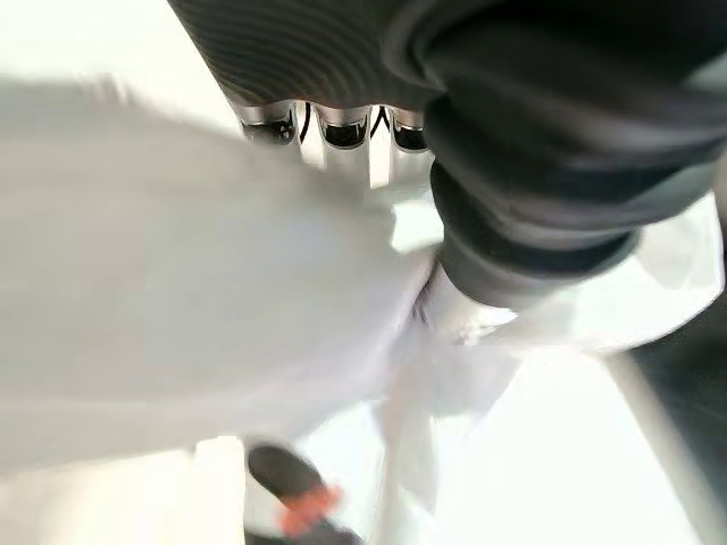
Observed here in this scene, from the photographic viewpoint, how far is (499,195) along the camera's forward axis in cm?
5.6

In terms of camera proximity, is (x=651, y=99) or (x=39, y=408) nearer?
(x=651, y=99)

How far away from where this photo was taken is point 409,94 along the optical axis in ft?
0.233

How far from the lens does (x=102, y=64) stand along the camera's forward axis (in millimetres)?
169

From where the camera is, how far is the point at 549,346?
11.8 centimetres

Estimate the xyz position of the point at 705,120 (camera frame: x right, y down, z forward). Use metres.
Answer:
(0.033, -0.018, 0.035)

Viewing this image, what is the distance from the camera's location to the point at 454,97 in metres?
0.051

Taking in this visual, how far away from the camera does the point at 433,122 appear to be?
6.0 centimetres

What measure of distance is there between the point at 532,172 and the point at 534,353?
8.7 cm

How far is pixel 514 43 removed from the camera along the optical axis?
0.130ft

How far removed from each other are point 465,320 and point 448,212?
0.043 m

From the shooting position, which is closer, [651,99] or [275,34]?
[651,99]

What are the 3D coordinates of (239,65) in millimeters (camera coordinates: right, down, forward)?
(-29, -50, 75)

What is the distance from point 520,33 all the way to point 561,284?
63mm

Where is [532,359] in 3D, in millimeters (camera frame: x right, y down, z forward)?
(55, 22, 124)

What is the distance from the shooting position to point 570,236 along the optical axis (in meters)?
0.060

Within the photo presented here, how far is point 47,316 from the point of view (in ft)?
0.381

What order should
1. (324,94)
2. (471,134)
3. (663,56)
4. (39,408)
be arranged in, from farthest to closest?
(39,408) > (324,94) > (471,134) > (663,56)

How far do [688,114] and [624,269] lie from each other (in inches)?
4.66

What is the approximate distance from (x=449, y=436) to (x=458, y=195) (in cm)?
11.5

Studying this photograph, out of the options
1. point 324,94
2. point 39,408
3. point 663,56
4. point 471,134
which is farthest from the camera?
point 39,408

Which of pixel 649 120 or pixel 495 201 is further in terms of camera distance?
pixel 495 201
